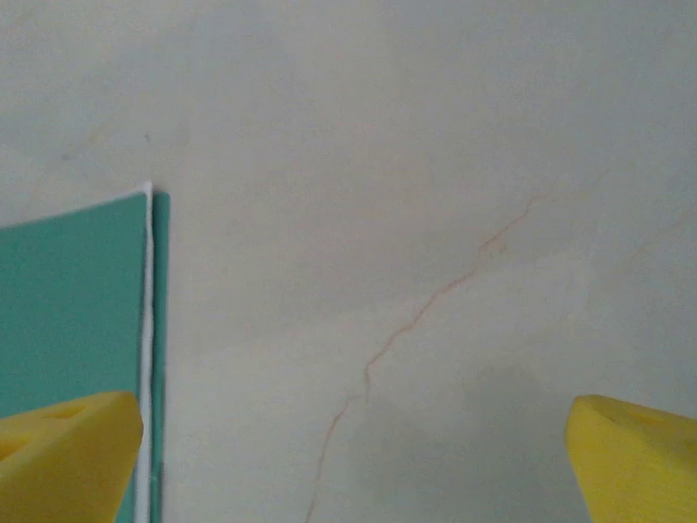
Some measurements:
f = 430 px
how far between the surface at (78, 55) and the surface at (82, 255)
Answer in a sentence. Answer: It comes to 17.1 cm.
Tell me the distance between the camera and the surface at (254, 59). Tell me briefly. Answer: About 26.1 cm from the camera.
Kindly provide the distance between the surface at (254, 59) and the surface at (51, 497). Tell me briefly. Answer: Approximately 25.2 cm.
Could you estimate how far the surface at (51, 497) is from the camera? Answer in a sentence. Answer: The surface at (51, 497) sits about 6.8 cm away.
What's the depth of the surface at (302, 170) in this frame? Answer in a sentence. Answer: The camera is 22.7 cm from the surface at (302, 170).
